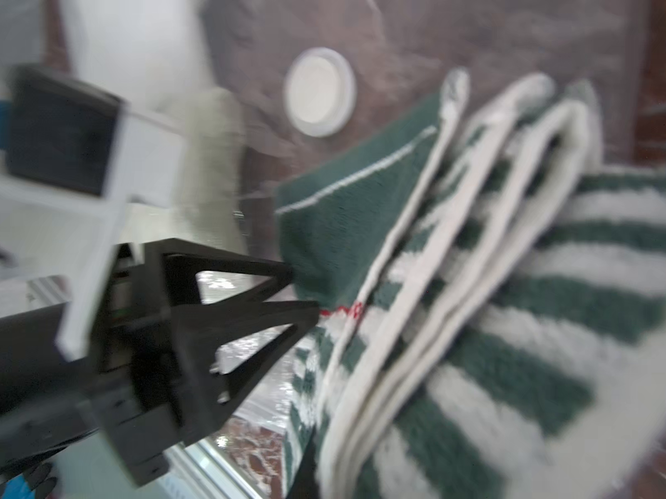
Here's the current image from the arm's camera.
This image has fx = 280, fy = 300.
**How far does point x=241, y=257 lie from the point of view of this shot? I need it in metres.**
Point x=241, y=257 sits about 0.186 m away.

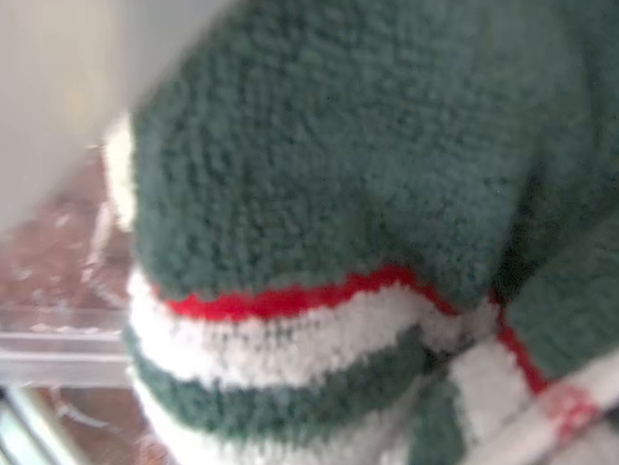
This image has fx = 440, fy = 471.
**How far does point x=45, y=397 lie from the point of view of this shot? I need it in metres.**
Point x=45, y=397 sits about 0.290 m away.

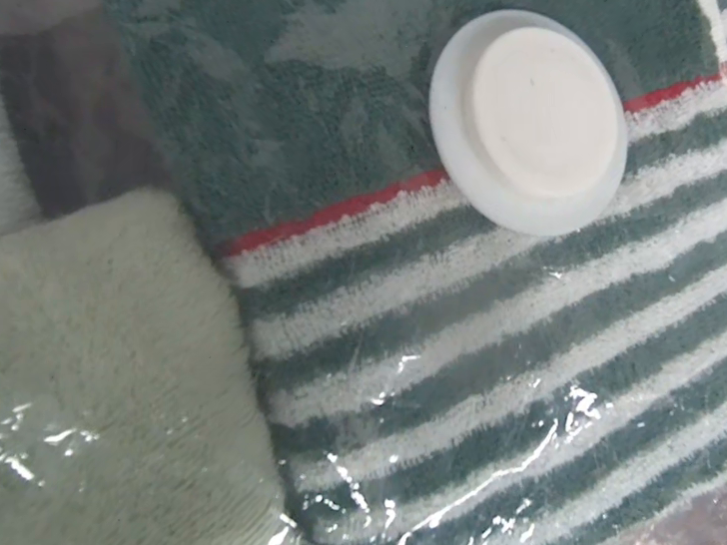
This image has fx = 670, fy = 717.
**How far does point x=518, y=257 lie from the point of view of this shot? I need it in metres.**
Point x=518, y=257 sits about 0.154 m away.

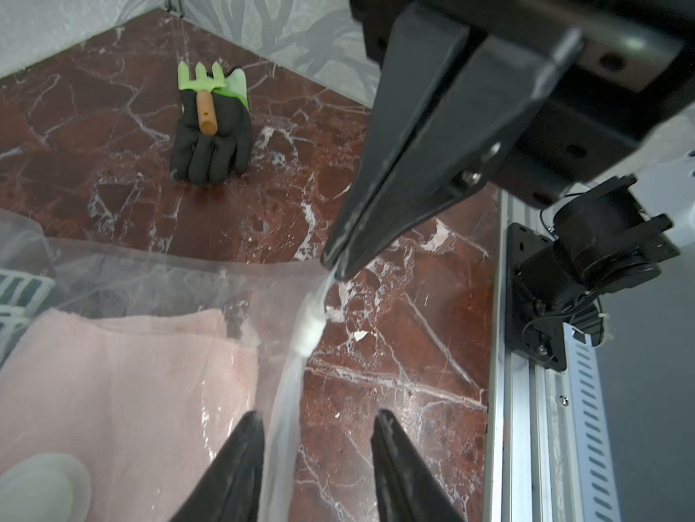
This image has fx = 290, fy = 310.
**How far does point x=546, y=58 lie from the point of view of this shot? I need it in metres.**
Point x=546, y=58 sits about 0.079 m away.

